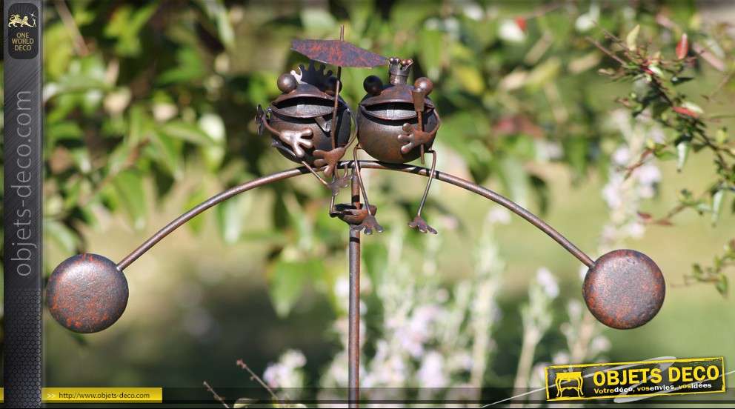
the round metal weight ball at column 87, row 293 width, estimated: 2.6 inches
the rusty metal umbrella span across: 2.9 inches
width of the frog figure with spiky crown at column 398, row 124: 2.6 inches
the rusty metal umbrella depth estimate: 33.3 inches
